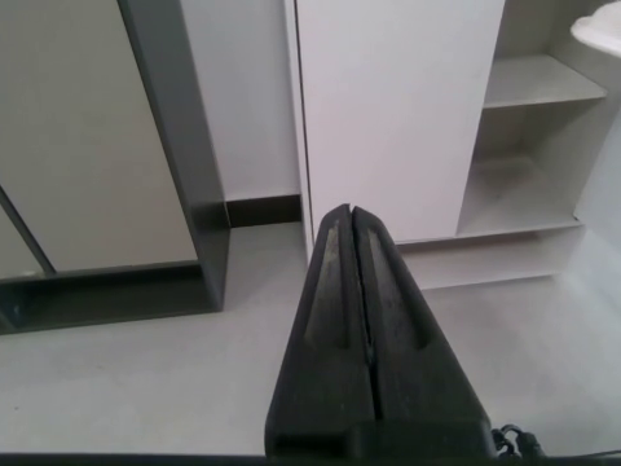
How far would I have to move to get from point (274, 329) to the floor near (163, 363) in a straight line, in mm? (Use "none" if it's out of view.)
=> 188 millimeters
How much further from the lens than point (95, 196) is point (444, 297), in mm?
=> 191 millimeters
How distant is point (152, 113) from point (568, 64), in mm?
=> 632 millimeters
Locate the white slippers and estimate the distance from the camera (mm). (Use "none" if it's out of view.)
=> none
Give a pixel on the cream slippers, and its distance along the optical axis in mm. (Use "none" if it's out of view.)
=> none
